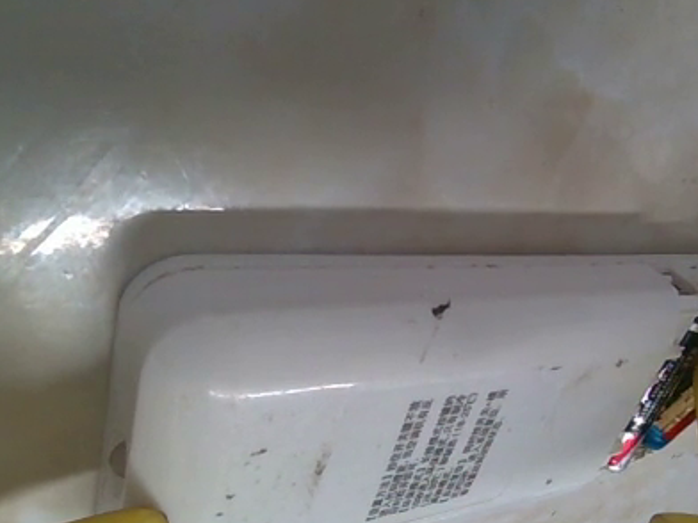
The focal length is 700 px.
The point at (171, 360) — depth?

roughly 8.1 cm

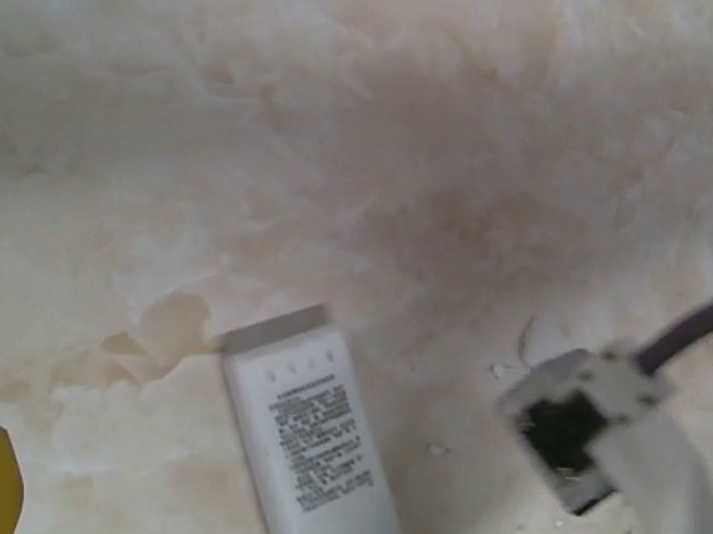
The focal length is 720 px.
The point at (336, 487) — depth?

roughly 27.3 cm

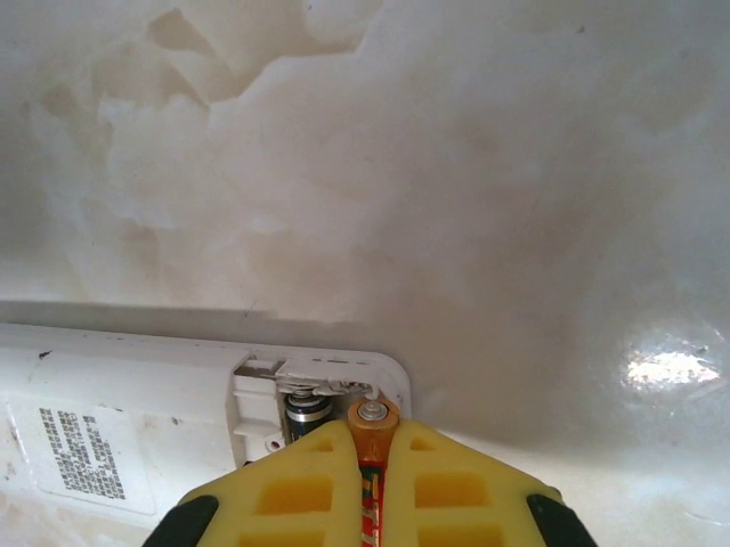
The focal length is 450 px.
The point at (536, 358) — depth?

roughly 8.9 cm

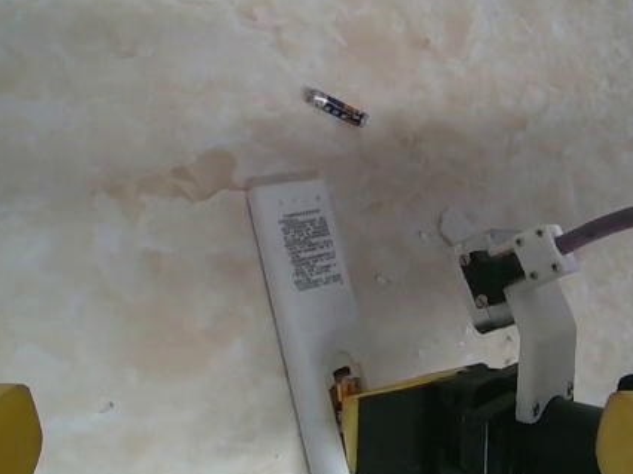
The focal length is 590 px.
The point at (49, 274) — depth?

roughly 26.6 cm

